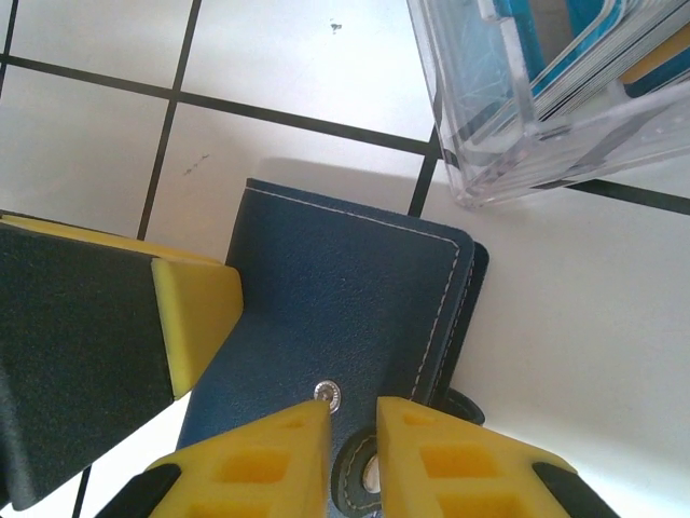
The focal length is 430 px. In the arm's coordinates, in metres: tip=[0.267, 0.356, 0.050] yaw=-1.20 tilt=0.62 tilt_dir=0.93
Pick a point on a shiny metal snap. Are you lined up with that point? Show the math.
Shiny metal snap: at (327, 391)
Spot straight below the gripper: (378, 399)
Error right in the image: about -0.015 m
Error up in the image: about 0.000 m
Image right, in the arm's axes = (cos(yaw), sin(yaw)) = (cos(-1.20), sin(-1.20)) = (0.362, -0.932)
Image up, in the arm's axes = (-sin(yaw), cos(yaw)) = (0.932, 0.362)
Move = error right * image right + error up * image up = -0.015 * (0.362, -0.932) + 0.000 * (0.932, 0.362) = (-0.005, 0.014) m
Goal = tip + move = (0.267, 0.356) + (-0.005, 0.014) = (0.262, 0.370) m
Length of the move = sqrt((-0.005)^2 + 0.014^2) = 0.015 m
Lined up (within 0.02 m)? 0.015 < 0.02, so yes
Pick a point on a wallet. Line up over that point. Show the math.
Wallet: at (360, 294)
Spot straight below the gripper: (378, 399)
Error right in the image: about -0.004 m
Error up in the image: about 0.027 m
Image right, in the arm's axes = (cos(yaw), sin(yaw)) = (cos(-1.20), sin(-1.20)) = (0.362, -0.932)
Image up, in the arm's axes = (-sin(yaw), cos(yaw)) = (0.932, 0.362)
Move = error right * image right + error up * image up = -0.004 * (0.362, -0.932) + 0.027 * (0.932, 0.362) = (0.024, 0.014) m
Goal = tip + move = (0.267, 0.356) + (0.024, 0.014) = (0.291, 0.370) m
Length of the move = sqrt(0.024^2 + 0.014^2) = 0.028 m
Lined up before moving (within 0.02 m)? 0.028 >= 0.02, so no
